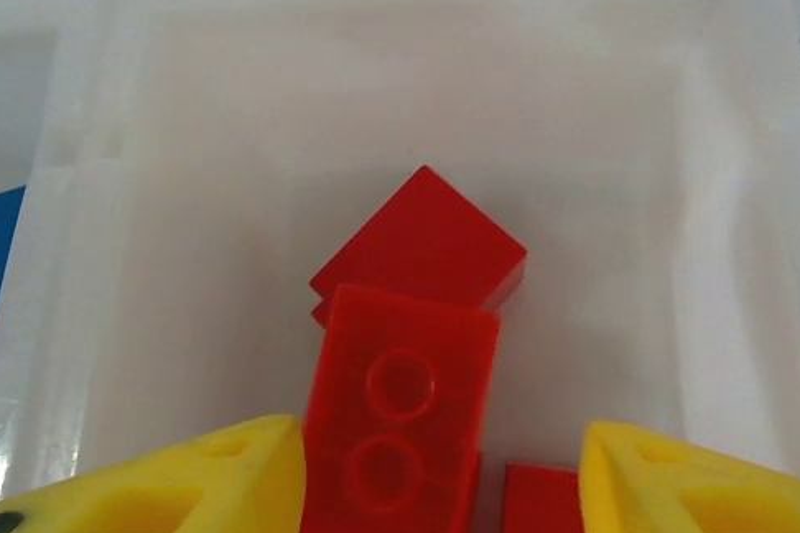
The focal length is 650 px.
Operator: The red lego located at column 400, row 435 sideways from the fingers: how far? (in cm)
Robot: 0.7 left
Operator: how far in front of the tool tip is the red lego located at column 400, row 435, along the approach
(in cm) Number only.
Robot: 1.4
